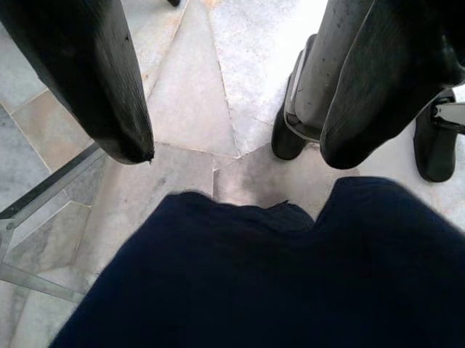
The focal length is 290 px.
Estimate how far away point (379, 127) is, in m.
0.074
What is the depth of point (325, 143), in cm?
10.3
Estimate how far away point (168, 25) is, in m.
0.617
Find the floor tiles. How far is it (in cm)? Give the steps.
Position in the image: (196, 93)
Endpoints: (152, 91), (221, 76)
Size in the image = √((221 − 152)² + (91 − 76)²) = 71 px
Real size ≈ 15.1 cm
Distance = focal length × real size / size in the image = 290 × 15.1 / 71 = 61.7 cm
